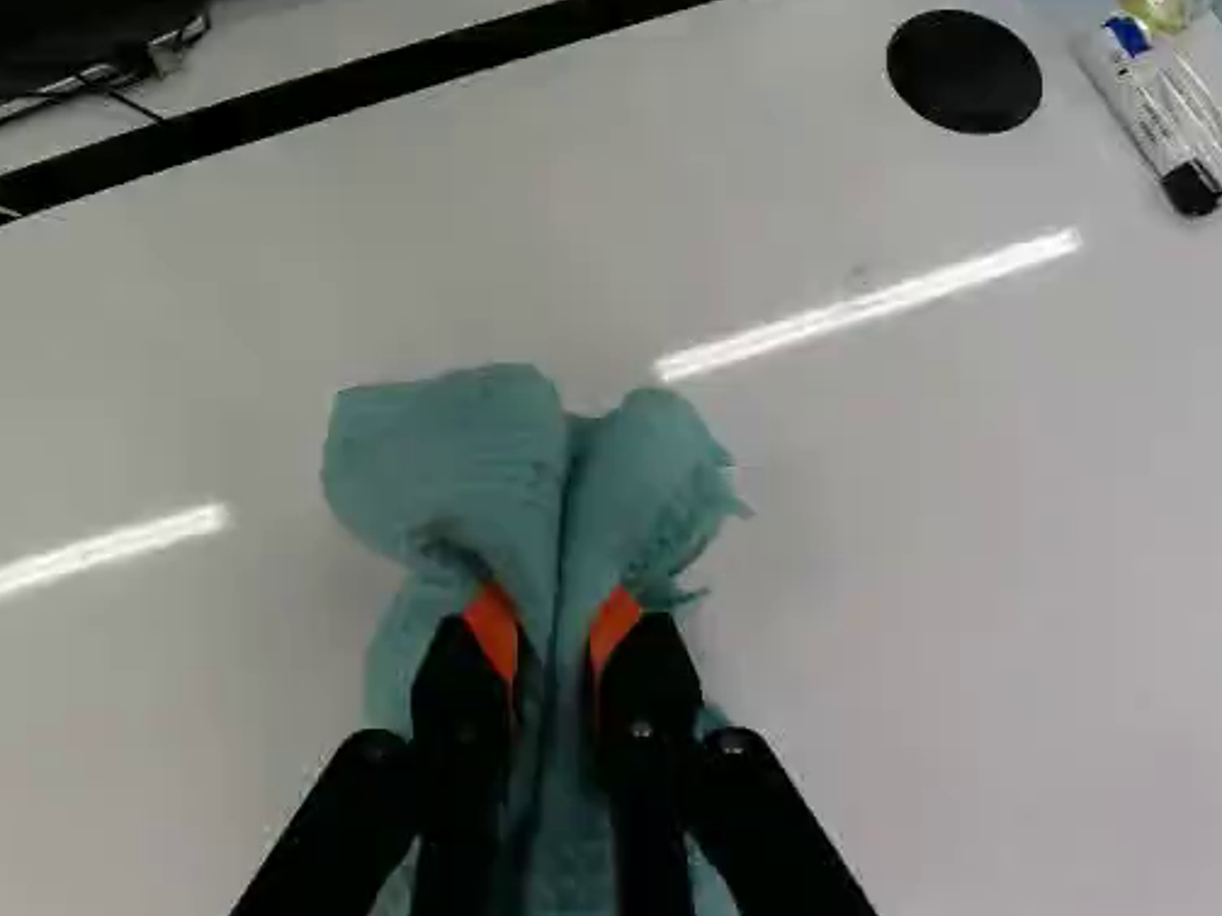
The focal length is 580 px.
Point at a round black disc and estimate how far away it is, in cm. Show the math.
Location: (965, 71)
Endpoints: (892, 36), (1035, 107)
Apparent size = sqrt((1035 - 892)**2 + (107 - 36)**2) = 160 px
Real size ~ 9.1 cm
Distance from the camera = focal length * real size / apparent size = 580 * 9.1 / 160 = 33.0 cm
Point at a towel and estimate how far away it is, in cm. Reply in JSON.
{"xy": [450, 467], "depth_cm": 14.3}
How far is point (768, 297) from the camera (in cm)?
29.9
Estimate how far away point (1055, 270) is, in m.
0.301
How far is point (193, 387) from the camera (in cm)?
29.0
